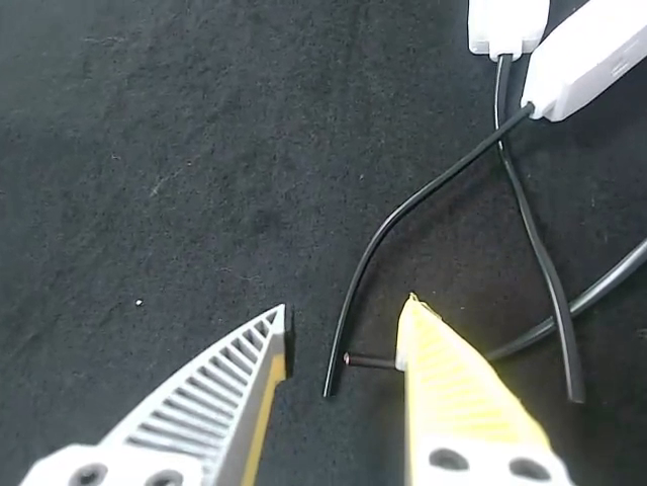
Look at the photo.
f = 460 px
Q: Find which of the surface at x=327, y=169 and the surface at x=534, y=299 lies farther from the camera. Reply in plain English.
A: Comparing how far the surface at x=327, y=169 and the surface at x=534, y=299 are from the camera, the farther is the surface at x=327, y=169.
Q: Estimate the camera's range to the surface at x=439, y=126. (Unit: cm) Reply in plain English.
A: The estimated depth of the surface at x=439, y=126 from the camera is 18.6 centimetres.
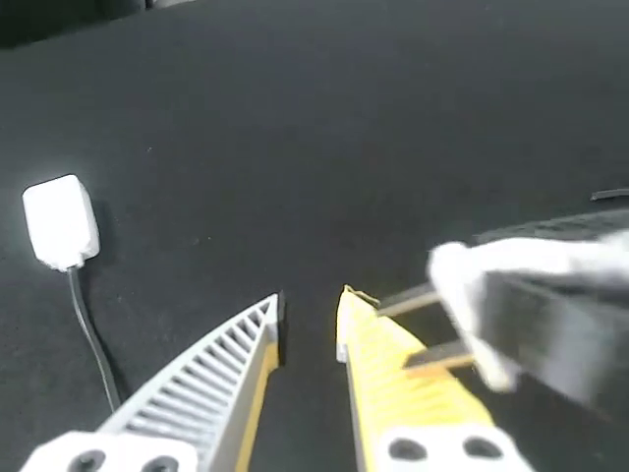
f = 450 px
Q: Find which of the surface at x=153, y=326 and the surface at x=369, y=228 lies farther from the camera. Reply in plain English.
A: Comparing how far the surface at x=153, y=326 and the surface at x=369, y=228 are from the camera, the farther is the surface at x=369, y=228.
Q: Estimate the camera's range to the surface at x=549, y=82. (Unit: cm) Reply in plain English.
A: The estimated depth of the surface at x=549, y=82 from the camera is 37.1 centimetres.
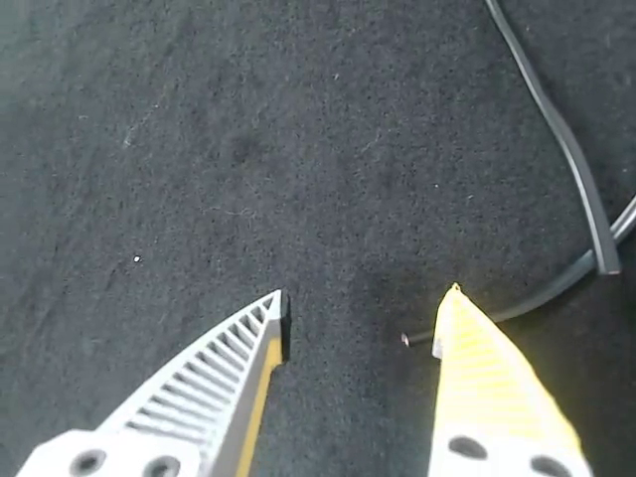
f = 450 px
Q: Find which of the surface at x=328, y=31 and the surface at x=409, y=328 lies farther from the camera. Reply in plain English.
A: Comparing how far the surface at x=328, y=31 and the surface at x=409, y=328 are from the camera, the farther is the surface at x=328, y=31.
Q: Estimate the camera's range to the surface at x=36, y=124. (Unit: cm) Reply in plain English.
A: The estimated depth of the surface at x=36, y=124 from the camera is 21.1 centimetres.
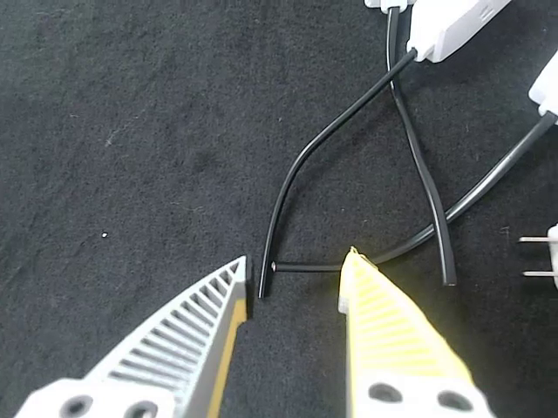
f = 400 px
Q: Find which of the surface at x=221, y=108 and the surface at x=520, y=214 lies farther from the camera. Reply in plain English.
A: Comparing how far the surface at x=221, y=108 and the surface at x=520, y=214 are from the camera, the farther is the surface at x=221, y=108.
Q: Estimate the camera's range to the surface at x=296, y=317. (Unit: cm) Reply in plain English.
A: The estimated depth of the surface at x=296, y=317 from the camera is 16.8 centimetres.
